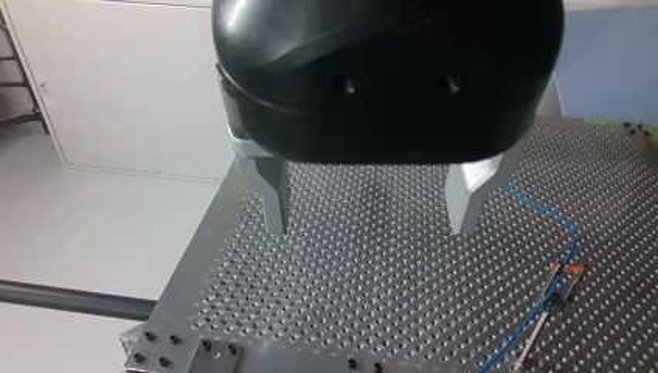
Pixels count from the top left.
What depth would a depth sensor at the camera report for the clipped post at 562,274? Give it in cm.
Approximately 48 centimeters.

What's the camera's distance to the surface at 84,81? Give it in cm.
Approximately 166 centimeters.

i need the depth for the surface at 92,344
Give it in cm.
Approximately 136 centimeters.

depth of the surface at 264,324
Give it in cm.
Approximately 58 centimeters.

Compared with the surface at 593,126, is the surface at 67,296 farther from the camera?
No.

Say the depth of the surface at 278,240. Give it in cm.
Approximately 70 centimeters.

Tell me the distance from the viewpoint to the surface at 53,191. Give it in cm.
Approximately 180 centimeters.

